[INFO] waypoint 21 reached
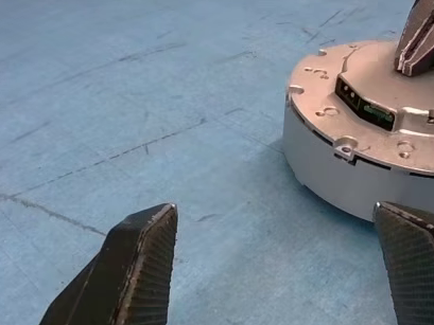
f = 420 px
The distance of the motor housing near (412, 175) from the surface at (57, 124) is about 167 mm.
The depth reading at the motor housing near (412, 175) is 123 mm.
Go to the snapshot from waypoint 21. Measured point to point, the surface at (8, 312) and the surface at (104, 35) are 219 mm apart.
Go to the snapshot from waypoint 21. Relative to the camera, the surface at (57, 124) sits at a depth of 214 mm.
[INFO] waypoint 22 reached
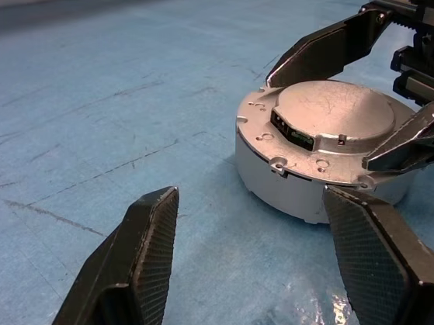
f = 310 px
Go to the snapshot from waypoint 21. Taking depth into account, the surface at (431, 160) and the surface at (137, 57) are 198 mm apart.
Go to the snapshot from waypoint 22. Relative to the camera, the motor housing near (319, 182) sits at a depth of 121 mm.
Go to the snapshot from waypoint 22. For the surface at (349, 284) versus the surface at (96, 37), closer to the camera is the surface at (349, 284).
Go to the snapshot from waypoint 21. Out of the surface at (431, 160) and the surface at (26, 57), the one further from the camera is the surface at (26, 57).
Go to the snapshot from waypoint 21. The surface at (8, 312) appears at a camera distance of 132 mm.
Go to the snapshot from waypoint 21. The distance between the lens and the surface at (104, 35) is 302 mm.
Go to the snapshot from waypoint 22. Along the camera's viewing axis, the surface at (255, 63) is 308 mm out.
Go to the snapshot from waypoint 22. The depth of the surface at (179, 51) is 337 mm.
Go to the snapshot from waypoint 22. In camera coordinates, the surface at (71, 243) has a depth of 143 mm.
